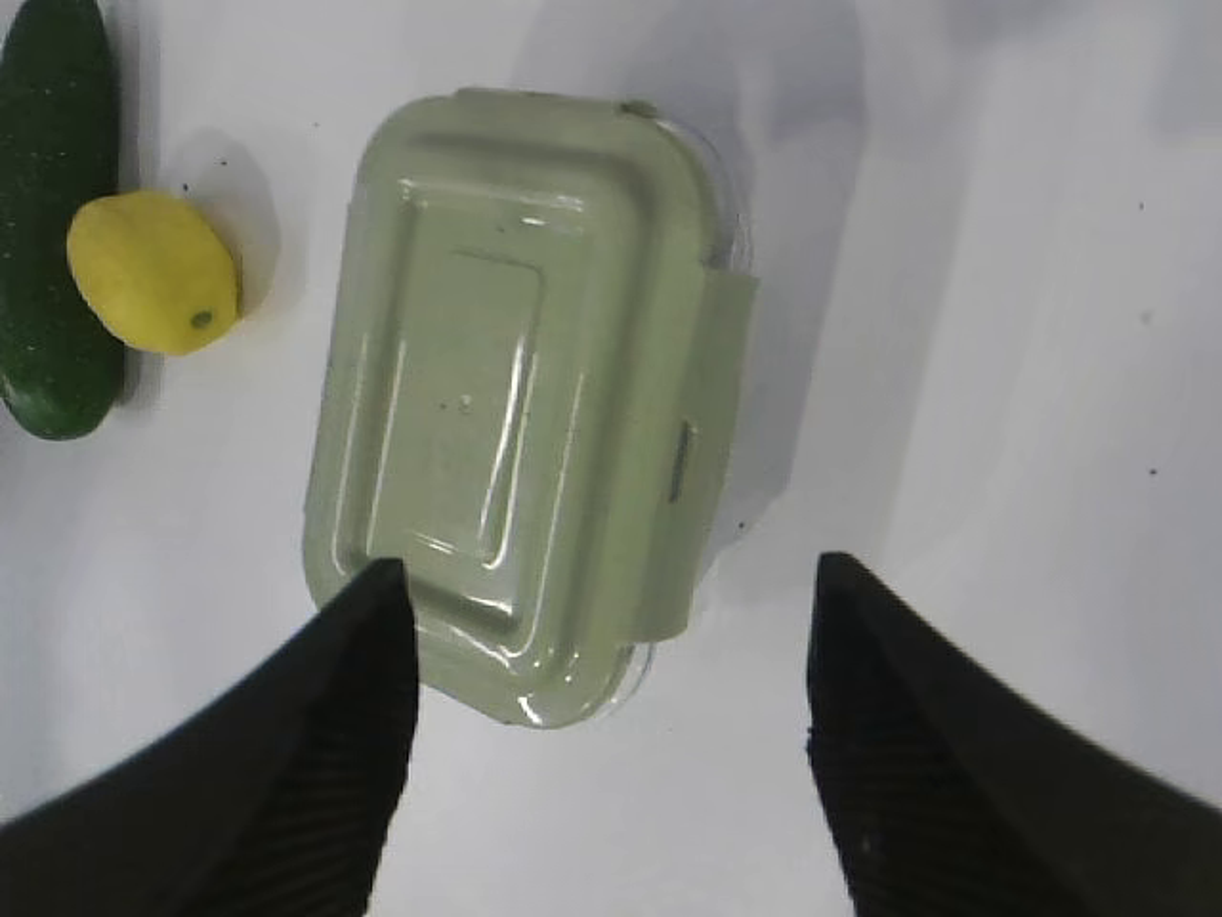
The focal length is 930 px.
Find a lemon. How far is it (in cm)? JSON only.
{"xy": [155, 272], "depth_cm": 30.7}
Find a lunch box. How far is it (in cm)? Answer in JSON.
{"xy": [514, 381], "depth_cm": 20.9}
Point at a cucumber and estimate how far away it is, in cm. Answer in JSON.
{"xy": [52, 209], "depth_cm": 34.6}
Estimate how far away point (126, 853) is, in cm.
6.2
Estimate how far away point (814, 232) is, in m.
0.231
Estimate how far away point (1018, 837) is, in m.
0.063
